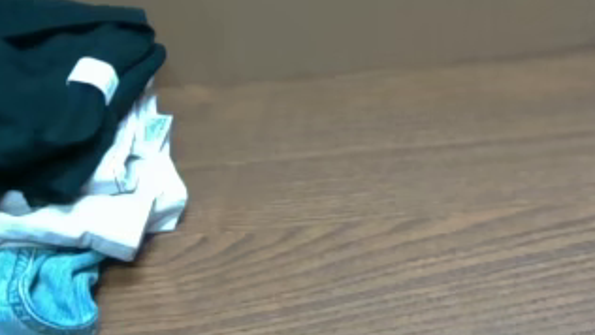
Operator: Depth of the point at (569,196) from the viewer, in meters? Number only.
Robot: 0.419
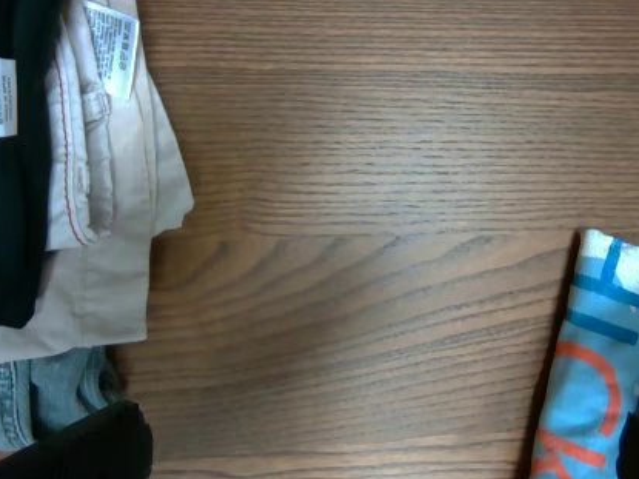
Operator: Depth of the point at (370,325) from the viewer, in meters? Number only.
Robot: 0.280
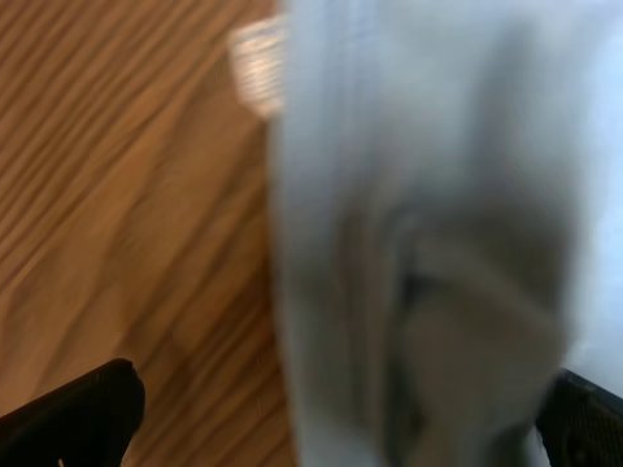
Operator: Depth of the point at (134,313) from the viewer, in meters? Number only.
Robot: 0.123
